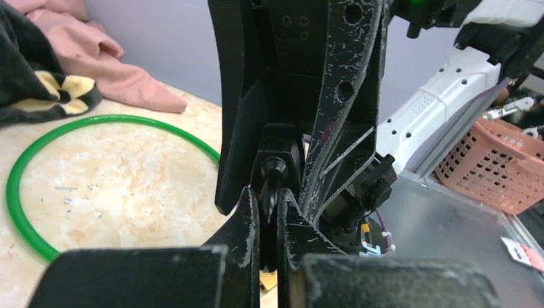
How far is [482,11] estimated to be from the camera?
1.006ft

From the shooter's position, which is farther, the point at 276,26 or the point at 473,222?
the point at 473,222

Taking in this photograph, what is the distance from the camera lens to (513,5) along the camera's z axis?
32.0 cm

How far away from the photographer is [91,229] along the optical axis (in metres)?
0.348

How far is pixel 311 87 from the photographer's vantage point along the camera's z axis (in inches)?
6.93

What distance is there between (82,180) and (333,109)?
1.266 feet

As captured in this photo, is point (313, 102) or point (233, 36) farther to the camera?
point (313, 102)

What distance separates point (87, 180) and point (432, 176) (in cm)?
80.2

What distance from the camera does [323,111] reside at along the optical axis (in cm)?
14.4

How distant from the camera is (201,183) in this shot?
18.78 inches

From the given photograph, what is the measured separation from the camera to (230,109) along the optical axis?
16.9cm

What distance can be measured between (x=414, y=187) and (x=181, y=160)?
1.816 ft

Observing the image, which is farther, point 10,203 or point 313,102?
point 10,203

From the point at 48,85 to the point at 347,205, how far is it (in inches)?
20.19

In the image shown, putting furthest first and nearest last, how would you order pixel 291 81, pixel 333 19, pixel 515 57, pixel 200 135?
pixel 200 135 > pixel 515 57 > pixel 291 81 > pixel 333 19

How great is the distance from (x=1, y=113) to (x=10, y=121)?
0.71 inches

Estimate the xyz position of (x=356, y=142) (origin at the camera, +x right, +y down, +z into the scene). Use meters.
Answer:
(0.047, -0.007, 0.168)

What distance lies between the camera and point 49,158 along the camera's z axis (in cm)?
40.5

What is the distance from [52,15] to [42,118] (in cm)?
22.8

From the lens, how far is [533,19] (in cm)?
34.9

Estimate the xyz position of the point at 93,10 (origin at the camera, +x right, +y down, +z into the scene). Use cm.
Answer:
(-42.6, -34.1, 70.5)

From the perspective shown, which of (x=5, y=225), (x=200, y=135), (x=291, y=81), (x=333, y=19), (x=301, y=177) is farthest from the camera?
(x=200, y=135)

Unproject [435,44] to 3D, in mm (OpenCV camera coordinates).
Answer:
(338, -226, 615)
